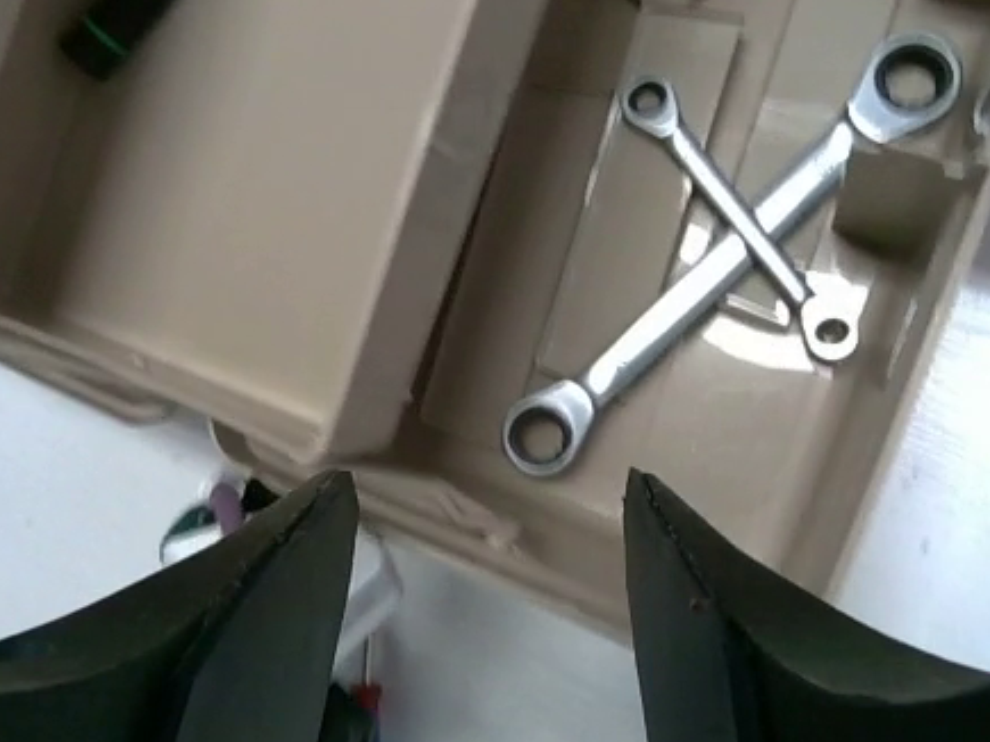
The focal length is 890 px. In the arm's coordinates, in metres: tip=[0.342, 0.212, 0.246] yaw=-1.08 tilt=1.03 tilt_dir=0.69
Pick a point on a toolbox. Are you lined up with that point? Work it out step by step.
Toolbox: at (360, 208)
Going straight down, the gripper lands at: (681, 495)
Error right in the image ≈ -0.079 m
Error up in the image ≈ 0.086 m
Image right, in the arm's axes = (cos(yaw), sin(yaw)) = (cos(-1.08), sin(-1.08)) = (0.471, -0.882)
Image up, in the arm's axes = (-sin(yaw), cos(yaw)) = (0.882, 0.471)
Move = error right × image right + error up × image up = -0.079 × (0.471, -0.882) + 0.086 × (0.882, 0.471) = (0.039, 0.110) m
Goal = tip + move = (0.342, 0.212) + (0.039, 0.110) = (0.381, 0.322) m
Distance to move = √(0.039² + 0.110²) = 0.117 m
Lined up (within 0.02 m)? 0.117 ≥ 0.02, so no
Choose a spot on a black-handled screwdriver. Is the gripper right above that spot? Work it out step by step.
Black-handled screwdriver: at (128, 10)
Going straight down, the gripper lands at: (681, 495)
Error right in the image ≈ -0.164 m
Error up in the image ≈ 0.159 m
Image right, in the arm's axes = (cos(yaw), sin(yaw)) = (cos(-1.08), sin(-1.08)) = (0.471, -0.882)
Image up, in the arm's axes = (-sin(yaw), cos(yaw)) = (0.882, 0.471)
Move = error right × image right + error up × image up = -0.164 × (0.471, -0.882) + 0.159 × (0.882, 0.471) = (0.063, 0.220) m
Goal = tip + move = (0.342, 0.212) + (0.063, 0.220) = (0.405, 0.432) m
Distance to move = √(0.063² + 0.220²) = 0.229 m
Lined up (within 0.02 m)? 0.229 ≥ 0.02, so no
